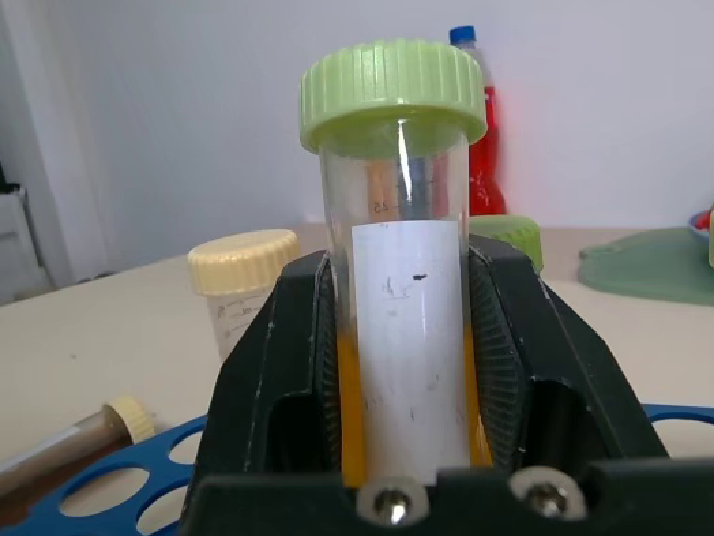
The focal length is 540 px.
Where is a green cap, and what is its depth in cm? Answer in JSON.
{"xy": [418, 77], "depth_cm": 7.6}
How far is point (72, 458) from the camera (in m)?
0.243
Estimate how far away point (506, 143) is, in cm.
66.0
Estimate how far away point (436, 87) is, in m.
0.077
